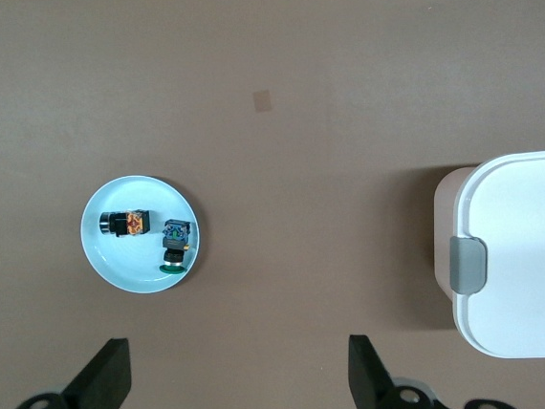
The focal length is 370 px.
Assess if the spot at pixel 470,317 is at a larger distance from the camera than the spot at pixel 448,177. -> no
What depth does the camera see the spot at pixel 179,377 at, in millimetres? -> roughly 615 millimetres
How much distance separates the camera from the spot at pixel 386,181, in millimetres? -> roughly 551 millimetres
Estimate depth: the spot at pixel 34,108. I need it in millimetres. -> roughly 556 millimetres
So how far away from us is the spot at pixel 138,182 in this picture, in millimetres? -> roughly 562 millimetres
How far back from the lens is the spot at pixel 50,62, in millimetres? -> roughly 544 millimetres
